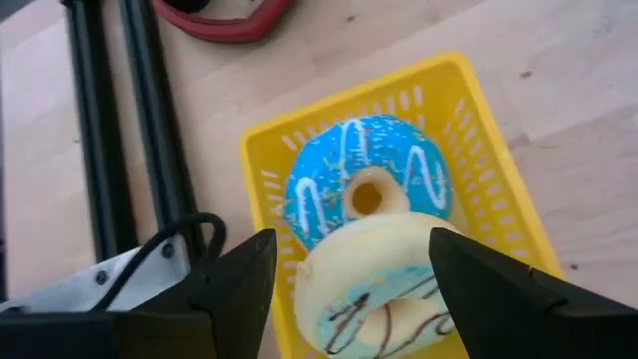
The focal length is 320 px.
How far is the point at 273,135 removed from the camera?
0.18 meters

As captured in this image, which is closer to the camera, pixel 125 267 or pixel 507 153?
pixel 507 153

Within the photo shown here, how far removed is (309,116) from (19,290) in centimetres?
30.9

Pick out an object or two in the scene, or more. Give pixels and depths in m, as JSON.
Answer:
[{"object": "chocolate drizzle", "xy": [361, 301], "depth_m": 0.129}, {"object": "blue-iced doughnut", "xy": [400, 159], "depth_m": 0.152}, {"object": "yellow slotted basket", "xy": [459, 90], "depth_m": 0.151}]

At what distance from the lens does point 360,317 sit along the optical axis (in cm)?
13.3

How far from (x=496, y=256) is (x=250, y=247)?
0.212 feet

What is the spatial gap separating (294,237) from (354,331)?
59 millimetres

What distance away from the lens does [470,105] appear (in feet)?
0.48

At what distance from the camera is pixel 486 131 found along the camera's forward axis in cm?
13.9

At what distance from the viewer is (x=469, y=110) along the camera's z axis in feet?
0.49

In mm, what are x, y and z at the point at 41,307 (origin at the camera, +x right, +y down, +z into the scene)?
(-203, 90, 231)

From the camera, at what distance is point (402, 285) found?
0.424 ft

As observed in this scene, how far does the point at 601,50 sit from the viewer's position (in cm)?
18.2

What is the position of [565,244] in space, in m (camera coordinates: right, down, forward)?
(0.133, 0.033, 0.173)

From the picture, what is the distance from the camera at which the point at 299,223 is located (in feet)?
0.52

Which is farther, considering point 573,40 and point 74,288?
point 74,288

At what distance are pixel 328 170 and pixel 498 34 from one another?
0.14 meters
